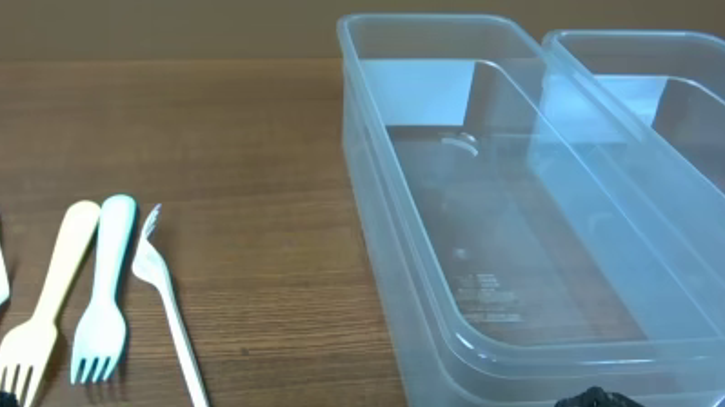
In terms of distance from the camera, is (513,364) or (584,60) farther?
(584,60)

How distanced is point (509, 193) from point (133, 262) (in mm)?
263

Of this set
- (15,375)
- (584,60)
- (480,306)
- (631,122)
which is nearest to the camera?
(15,375)

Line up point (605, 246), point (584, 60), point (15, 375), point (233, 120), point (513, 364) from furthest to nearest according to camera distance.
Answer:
1. point (233, 120)
2. point (584, 60)
3. point (605, 246)
4. point (15, 375)
5. point (513, 364)

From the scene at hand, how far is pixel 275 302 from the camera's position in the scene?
330 mm

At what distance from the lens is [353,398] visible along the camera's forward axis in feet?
0.932

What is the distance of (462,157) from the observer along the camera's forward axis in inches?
18.58

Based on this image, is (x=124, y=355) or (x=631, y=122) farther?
(x=631, y=122)

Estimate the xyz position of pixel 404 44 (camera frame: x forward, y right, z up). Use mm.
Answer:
(444, 30, 118)

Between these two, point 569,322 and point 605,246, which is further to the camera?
point 605,246

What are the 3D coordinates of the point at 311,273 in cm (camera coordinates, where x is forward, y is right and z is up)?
(35.2, -3.1, -4.2)

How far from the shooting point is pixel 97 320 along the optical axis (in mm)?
296

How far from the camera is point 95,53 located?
22.39 inches

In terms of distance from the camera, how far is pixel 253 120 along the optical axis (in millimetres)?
494

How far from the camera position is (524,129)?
17.39 inches

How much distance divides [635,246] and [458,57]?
0.654ft

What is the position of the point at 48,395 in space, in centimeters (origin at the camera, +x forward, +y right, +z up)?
(26.5, -14.9, -9.1)

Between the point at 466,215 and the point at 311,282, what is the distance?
0.125m

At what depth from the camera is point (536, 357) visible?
191 mm

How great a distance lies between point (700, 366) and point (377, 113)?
0.174 m

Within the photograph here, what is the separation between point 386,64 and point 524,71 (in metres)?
0.099

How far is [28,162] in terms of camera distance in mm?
417

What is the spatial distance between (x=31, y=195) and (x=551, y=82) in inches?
13.99
